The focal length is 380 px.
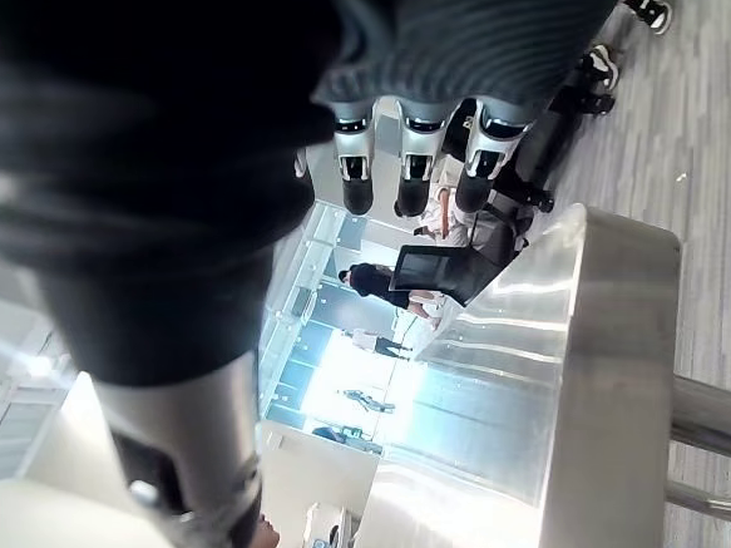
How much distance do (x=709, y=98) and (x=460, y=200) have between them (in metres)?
1.479

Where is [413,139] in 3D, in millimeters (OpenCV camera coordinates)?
(19, -54, 153)

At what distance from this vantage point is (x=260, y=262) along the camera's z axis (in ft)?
0.200

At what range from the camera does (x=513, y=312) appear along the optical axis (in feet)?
0.518

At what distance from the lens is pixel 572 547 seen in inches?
3.54

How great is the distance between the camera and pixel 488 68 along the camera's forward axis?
7.5 cm

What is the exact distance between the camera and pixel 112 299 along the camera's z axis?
54 millimetres

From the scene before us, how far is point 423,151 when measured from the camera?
6.21 inches

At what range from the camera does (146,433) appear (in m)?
0.066

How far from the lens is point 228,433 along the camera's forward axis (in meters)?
0.073

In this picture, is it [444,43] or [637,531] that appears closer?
[444,43]

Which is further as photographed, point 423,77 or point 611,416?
point 611,416

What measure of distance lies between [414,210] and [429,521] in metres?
0.154

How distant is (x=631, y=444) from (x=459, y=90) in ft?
0.317

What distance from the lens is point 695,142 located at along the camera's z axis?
1.165 m

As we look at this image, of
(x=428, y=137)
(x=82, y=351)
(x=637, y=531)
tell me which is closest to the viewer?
(x=82, y=351)

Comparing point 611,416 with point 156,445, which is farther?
point 611,416

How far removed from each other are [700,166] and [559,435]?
4.678ft

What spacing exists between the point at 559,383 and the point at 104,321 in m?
0.107

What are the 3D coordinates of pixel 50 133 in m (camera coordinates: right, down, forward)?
(-0.037, -0.016, 0.044)

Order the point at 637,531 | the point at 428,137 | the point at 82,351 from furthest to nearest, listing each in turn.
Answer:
1. the point at 428,137
2. the point at 637,531
3. the point at 82,351

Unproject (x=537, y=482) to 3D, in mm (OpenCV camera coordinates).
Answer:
(46, 55, 100)

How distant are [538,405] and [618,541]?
0.116 ft
